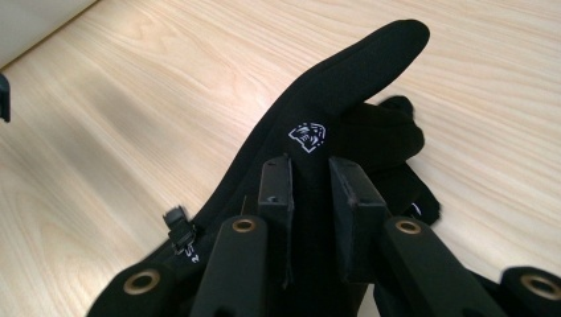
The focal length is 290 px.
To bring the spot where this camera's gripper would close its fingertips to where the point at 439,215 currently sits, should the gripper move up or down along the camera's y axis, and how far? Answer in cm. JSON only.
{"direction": "down", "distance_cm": 2.8}

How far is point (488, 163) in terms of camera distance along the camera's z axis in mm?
184

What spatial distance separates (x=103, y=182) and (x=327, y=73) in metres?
0.197

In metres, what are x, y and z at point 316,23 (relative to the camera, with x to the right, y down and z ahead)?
(0.034, -0.126, 0.266)

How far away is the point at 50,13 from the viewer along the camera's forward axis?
11.72 inches

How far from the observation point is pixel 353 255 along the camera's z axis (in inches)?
2.97

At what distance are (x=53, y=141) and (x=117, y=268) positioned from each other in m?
0.138

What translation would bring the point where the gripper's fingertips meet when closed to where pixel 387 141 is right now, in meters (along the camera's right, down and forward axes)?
(0.046, -0.015, 0.036)

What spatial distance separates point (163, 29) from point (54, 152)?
156 mm

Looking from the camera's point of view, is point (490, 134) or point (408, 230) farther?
point (490, 134)

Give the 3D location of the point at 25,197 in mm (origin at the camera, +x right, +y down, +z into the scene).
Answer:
(-199, 31, 224)

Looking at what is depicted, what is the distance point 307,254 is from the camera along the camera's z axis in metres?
0.085

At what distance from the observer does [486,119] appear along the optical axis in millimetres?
197

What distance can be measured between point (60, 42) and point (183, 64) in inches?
6.32

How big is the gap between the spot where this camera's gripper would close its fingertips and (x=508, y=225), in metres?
0.139

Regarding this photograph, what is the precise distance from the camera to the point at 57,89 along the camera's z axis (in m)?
0.278

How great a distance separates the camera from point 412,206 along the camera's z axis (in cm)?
16.9

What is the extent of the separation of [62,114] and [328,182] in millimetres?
277

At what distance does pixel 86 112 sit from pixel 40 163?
55 mm

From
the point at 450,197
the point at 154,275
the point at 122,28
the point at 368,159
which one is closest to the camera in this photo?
the point at 154,275

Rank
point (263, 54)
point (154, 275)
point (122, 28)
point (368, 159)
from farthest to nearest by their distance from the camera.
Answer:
point (122, 28), point (263, 54), point (368, 159), point (154, 275)

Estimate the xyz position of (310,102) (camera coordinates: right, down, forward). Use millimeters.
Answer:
(10, -19, 100)

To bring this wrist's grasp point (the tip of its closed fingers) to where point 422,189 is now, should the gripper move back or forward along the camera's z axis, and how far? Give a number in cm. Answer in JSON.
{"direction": "forward", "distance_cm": 6.0}

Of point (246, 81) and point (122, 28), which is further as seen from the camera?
point (122, 28)

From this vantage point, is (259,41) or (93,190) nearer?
(93,190)

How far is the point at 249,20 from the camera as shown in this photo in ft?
0.924

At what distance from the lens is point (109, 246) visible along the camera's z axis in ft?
0.640
